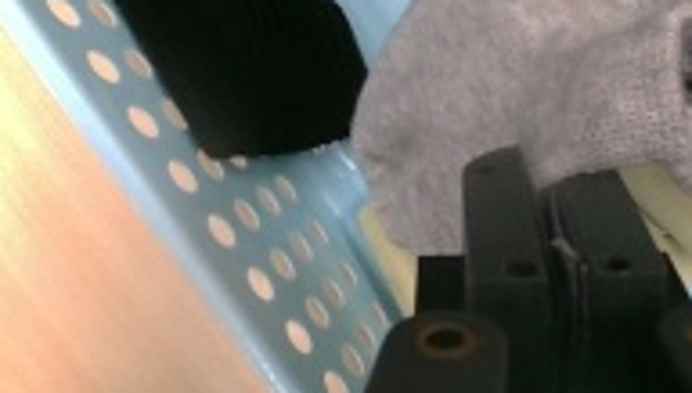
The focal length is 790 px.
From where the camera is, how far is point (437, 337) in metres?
0.072

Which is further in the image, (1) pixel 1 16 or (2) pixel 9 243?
(2) pixel 9 243

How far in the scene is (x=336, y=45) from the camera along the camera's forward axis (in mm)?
232

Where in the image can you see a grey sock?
(657, 66)

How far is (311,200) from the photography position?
9.33 inches

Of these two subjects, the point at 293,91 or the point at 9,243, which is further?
the point at 9,243

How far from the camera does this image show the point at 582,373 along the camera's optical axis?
3.07 inches

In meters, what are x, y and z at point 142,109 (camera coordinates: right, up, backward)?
(-0.046, 0.020, -0.187)

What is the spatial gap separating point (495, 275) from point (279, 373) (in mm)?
106

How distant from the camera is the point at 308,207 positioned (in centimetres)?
23.2

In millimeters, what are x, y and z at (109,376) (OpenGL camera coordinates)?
(-78, -60, -281)

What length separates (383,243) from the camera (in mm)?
245

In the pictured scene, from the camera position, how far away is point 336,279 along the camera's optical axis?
22.4cm

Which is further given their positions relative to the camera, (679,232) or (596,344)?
(679,232)

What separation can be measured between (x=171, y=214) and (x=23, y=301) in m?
0.133

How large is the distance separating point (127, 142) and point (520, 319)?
0.389ft

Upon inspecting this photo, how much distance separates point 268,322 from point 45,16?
0.081 metres

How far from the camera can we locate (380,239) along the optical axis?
245 millimetres
